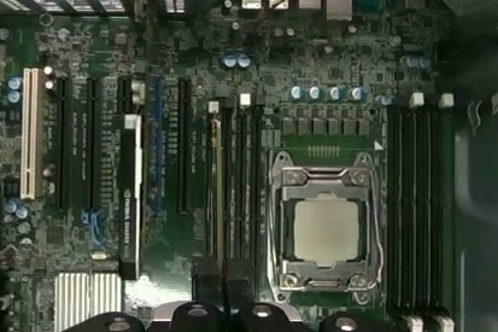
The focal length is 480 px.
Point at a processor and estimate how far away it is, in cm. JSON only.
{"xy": [327, 229], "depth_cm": 31.9}
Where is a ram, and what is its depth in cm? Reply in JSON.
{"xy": [218, 185], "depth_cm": 32.3}
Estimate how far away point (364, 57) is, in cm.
33.1
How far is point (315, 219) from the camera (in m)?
0.319
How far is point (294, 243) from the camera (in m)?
0.318
